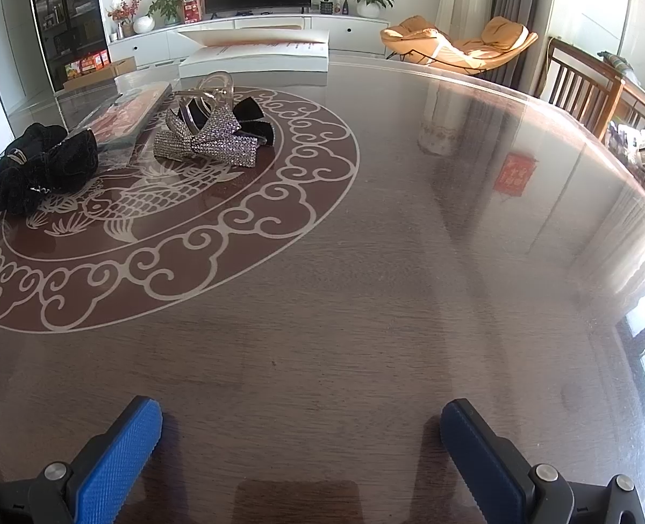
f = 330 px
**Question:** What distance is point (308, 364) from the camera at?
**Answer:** 12 centimetres

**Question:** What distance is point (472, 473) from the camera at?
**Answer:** 8 centimetres

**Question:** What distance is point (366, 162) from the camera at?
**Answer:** 22 centimetres

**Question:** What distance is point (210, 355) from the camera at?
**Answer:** 12 centimetres

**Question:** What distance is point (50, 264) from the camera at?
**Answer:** 15 centimetres

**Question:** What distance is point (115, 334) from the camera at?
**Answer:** 12 centimetres

